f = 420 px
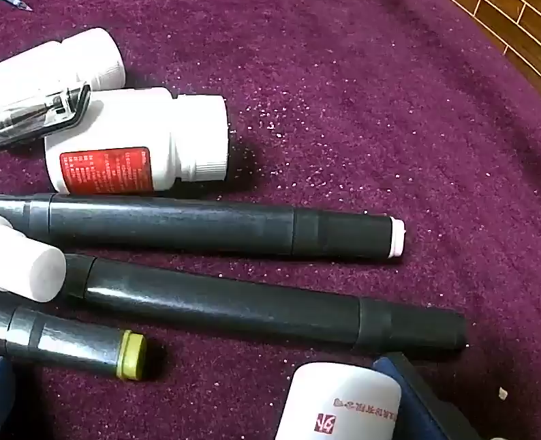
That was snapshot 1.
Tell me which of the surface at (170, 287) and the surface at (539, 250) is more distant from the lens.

surface at (539, 250)

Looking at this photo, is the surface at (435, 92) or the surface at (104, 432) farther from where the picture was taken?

surface at (435, 92)

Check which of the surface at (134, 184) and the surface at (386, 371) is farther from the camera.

surface at (134, 184)

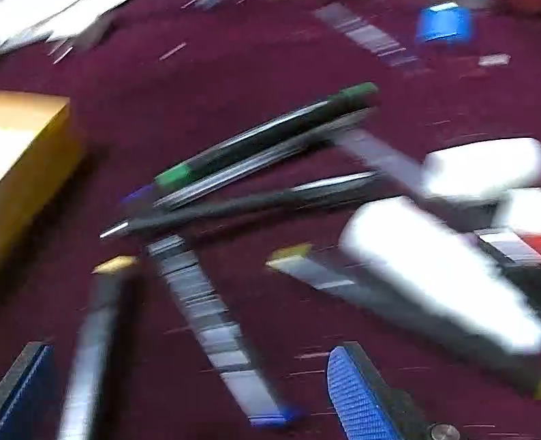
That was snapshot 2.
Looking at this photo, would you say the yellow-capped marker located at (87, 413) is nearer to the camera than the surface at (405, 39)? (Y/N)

Y

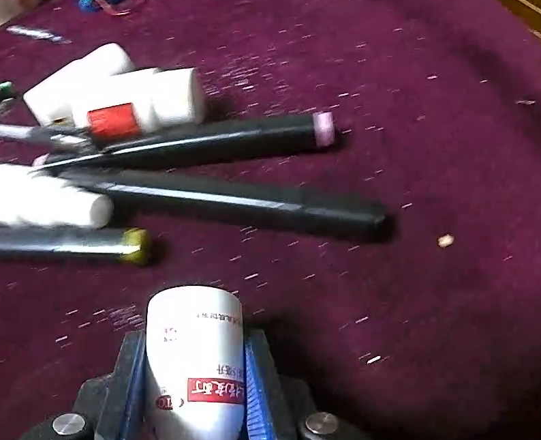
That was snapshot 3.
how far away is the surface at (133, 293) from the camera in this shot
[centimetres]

15.4

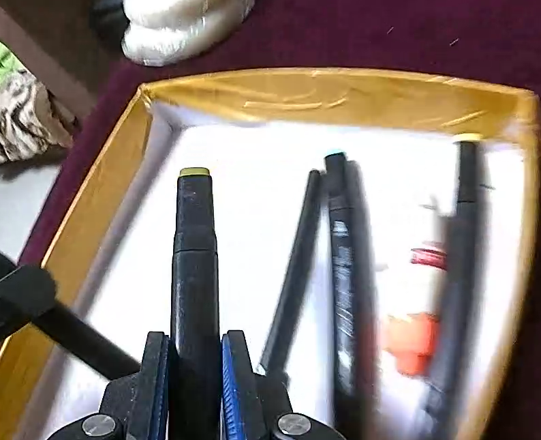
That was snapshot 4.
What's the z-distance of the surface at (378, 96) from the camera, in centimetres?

18.1

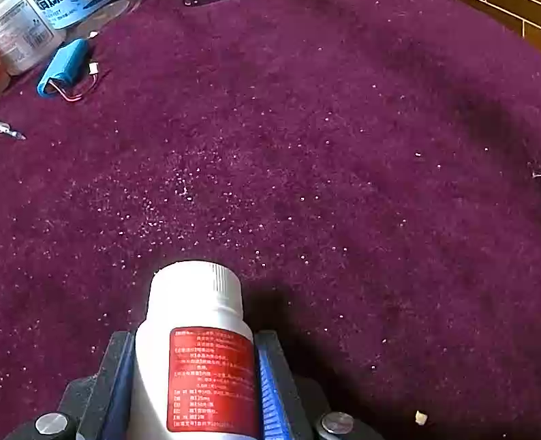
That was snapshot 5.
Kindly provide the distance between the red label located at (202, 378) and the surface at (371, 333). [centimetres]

5.6

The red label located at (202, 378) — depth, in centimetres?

9.2

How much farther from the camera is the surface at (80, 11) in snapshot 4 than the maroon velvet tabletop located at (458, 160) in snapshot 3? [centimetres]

95.0

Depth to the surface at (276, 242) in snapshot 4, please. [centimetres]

20.0

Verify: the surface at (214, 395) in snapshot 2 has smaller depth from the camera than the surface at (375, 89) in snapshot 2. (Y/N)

Y

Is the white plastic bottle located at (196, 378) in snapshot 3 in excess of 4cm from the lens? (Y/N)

Y

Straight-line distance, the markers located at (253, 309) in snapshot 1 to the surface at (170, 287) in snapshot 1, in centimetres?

2.2

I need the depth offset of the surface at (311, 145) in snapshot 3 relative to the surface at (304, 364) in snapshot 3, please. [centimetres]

4.6

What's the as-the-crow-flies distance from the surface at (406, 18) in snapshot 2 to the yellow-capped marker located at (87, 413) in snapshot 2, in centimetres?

40.8

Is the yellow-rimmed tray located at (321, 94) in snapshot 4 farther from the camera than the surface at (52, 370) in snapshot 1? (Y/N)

Y

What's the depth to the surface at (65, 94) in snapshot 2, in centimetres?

31.8

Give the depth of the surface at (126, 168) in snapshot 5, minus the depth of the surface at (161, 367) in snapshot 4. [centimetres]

11.3

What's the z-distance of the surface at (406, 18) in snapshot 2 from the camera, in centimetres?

36.1

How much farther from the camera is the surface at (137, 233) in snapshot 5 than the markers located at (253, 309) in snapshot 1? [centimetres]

7.0

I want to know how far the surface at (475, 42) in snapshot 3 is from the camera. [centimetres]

20.5

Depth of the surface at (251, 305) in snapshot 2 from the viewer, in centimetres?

18.9

